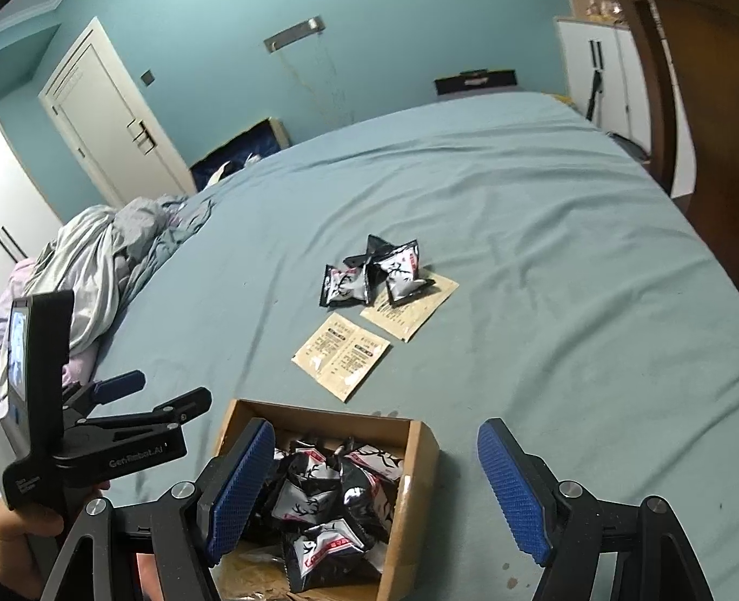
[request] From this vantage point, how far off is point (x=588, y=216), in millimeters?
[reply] It's about 368 mm away.
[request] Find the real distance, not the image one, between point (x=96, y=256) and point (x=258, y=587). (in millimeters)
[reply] That's roughly 908 mm.
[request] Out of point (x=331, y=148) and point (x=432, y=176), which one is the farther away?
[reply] point (x=331, y=148)
